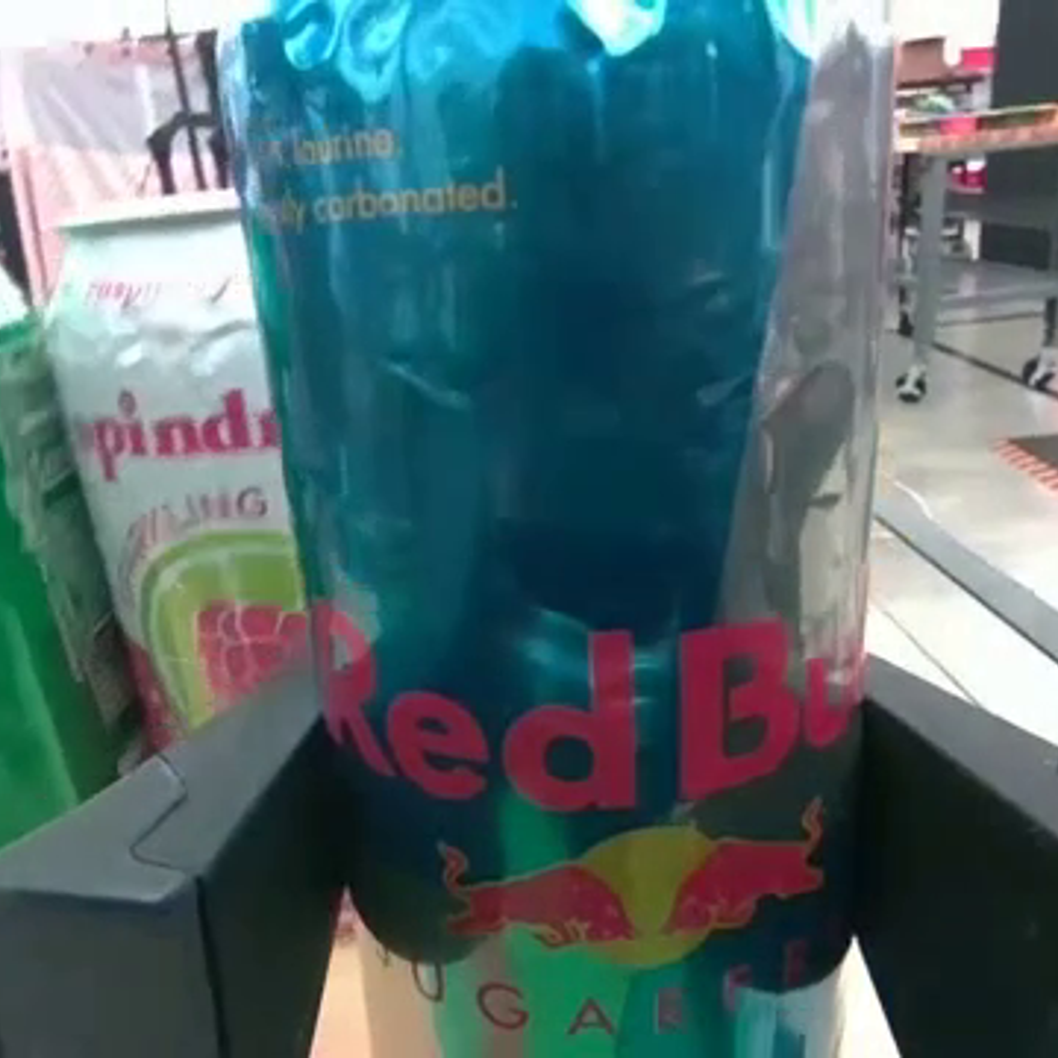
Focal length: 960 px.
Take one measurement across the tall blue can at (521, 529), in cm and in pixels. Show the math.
True span ≈ 4.4 cm
Edges: (298, 529), (868, 529)
Span in pixels = 868 - 298 = 570 px
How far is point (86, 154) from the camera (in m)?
3.753
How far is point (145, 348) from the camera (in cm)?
12.9
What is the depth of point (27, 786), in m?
0.153
